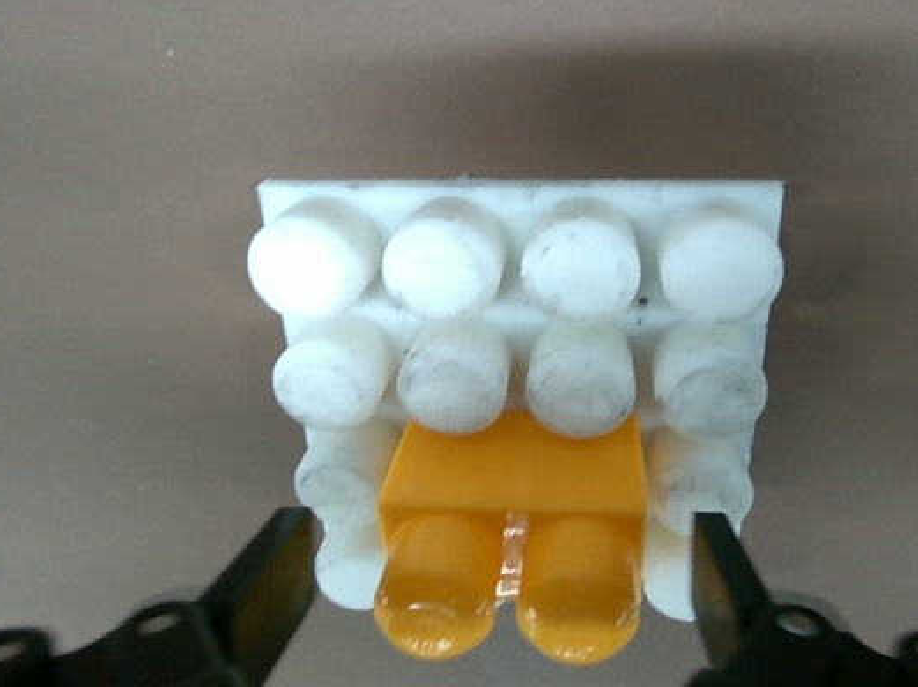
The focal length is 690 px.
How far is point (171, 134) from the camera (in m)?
0.168
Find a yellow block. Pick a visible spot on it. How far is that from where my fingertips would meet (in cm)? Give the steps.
Where the fingertips would meet: at (505, 530), depth ~ 16.4 cm
Yellow block: at (513, 497), depth ~ 15.4 cm
Forward = object depth - fingertip depth = 15.4 - 16.4 = -1.0 cm
Right of the fingertips ~ 0.3 cm
Down from the fingertips ~ -1.1 cm
Distance = sqrt(forward**2 + right**2 + down**2) = sqrt((-1.0)**2 + 0.3**2 + (-1.1)**2) = 1.5 cm
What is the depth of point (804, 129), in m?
0.161
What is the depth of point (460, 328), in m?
0.169
